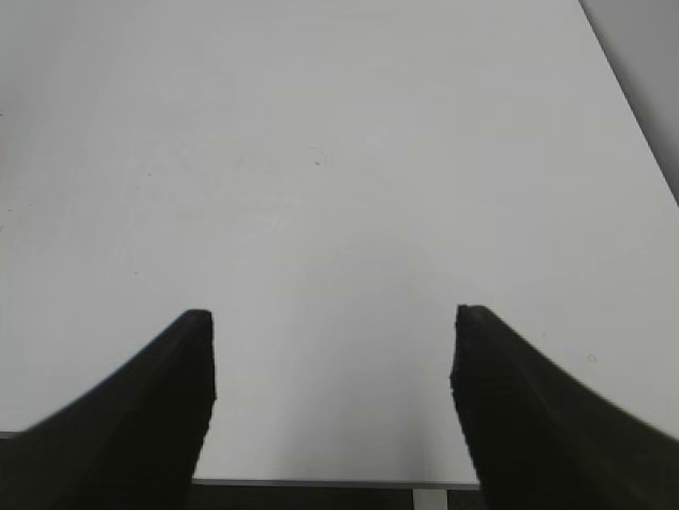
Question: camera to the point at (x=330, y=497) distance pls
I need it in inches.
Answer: 12.8 inches

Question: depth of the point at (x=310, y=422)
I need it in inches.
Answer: 13.4 inches

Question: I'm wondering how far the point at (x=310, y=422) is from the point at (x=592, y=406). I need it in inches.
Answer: 11.0 inches

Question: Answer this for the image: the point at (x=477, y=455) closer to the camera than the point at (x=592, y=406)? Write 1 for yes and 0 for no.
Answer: 0

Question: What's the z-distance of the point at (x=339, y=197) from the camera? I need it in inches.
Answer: 17.8 inches

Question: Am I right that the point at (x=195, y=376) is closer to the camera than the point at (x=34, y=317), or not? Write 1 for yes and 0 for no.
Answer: 1

